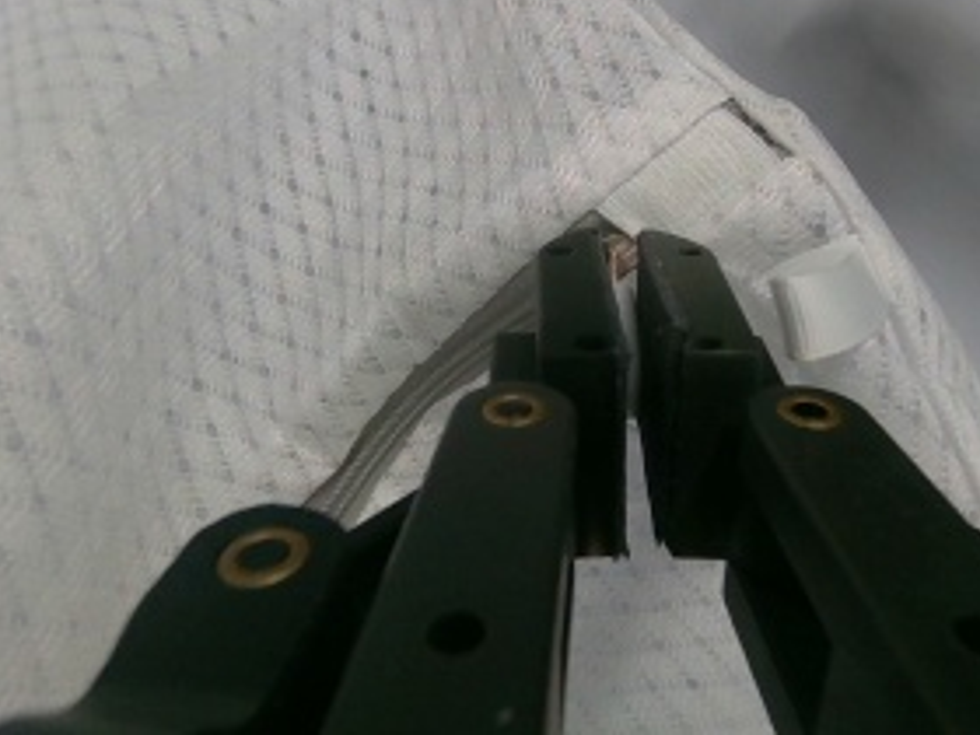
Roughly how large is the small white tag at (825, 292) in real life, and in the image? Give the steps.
True size: about 1.9 cm
Edges: (810, 248), (845, 351)
Size in the image = sqrt((845 - 810)^2 + (351 - 248)^2) = 109 px
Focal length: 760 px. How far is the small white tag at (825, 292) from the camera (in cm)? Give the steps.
Depth = focal length * true size / size in the image = 760 * 1.9 / 109 = 13.2 cm
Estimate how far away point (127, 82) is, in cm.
14.3
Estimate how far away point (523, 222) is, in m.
0.13
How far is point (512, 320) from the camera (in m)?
0.13
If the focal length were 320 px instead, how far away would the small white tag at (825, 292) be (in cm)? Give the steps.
Depth = focal length * true size / size in the image = 320 * 1.9 / 109 = 5.6 cm
